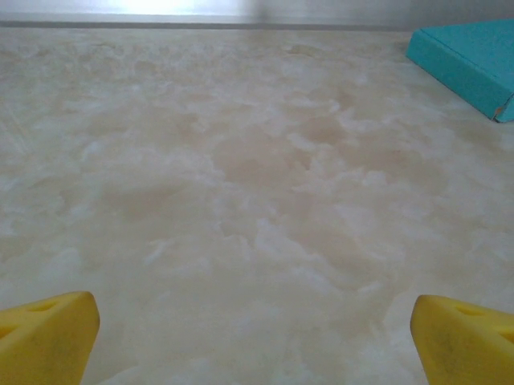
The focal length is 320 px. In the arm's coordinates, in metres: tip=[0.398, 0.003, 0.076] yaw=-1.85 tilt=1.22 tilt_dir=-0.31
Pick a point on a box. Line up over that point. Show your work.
Box: at (468, 56)
Going straight down, the gripper lands at: (243, 370)
Offset right in the image ≈ 0.203 m
Offset up in the image ≈ 0.259 m
Image right, in the arm's axes = (cos(yaw), sin(yaw)) = (cos(-1.85), sin(-1.85)) = (-0.276, -0.961)
Image up, in the arm's axes = (-sin(yaw), cos(yaw)) = (0.961, -0.276)
Move = offset right × image right + offset up × image up = 0.203 × (-0.276, -0.961) + 0.259 × (0.961, -0.276) = (0.193, -0.267) m
Target = tip + move = (0.398, 0.003) + (0.193, -0.267) = (0.591, -0.264) m
Distance to move = √(0.193² + (-0.267)²) = 0.329 m
Lined up before moving (within 0.02 m)? 0.329 ≥ 0.02, so no
